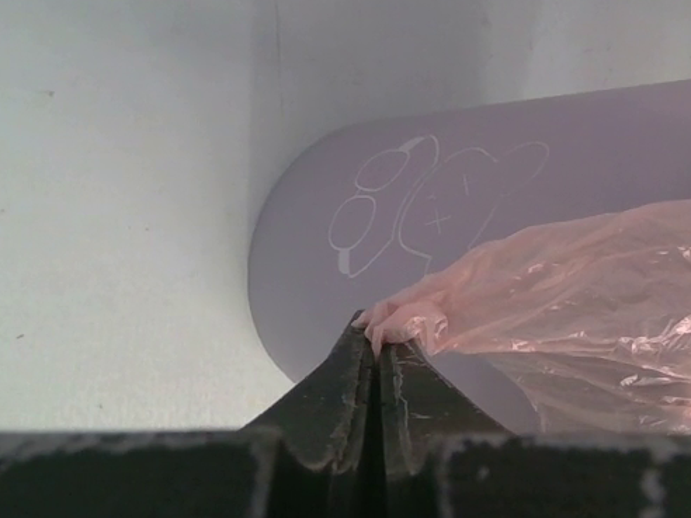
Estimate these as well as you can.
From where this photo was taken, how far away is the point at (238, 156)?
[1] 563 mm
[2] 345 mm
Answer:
2
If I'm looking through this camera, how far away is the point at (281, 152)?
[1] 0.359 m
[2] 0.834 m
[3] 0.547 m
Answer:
1
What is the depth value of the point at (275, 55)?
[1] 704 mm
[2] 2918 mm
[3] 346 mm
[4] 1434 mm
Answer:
3
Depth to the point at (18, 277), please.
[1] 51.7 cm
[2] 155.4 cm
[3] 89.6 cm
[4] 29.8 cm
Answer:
4
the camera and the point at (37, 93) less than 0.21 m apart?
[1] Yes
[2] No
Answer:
2
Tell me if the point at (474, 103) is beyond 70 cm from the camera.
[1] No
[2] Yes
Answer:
1
